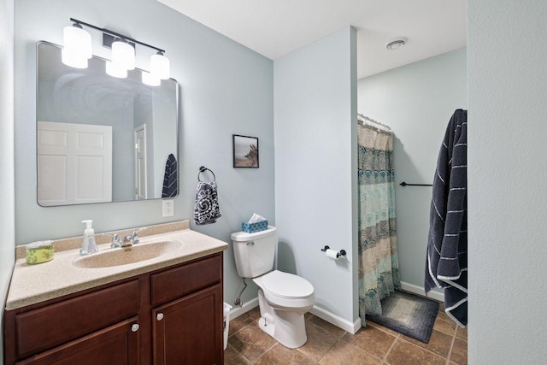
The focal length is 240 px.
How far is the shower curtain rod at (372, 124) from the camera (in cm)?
256.6
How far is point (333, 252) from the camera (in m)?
1.998
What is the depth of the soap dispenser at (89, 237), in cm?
131.2
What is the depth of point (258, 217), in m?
2.201
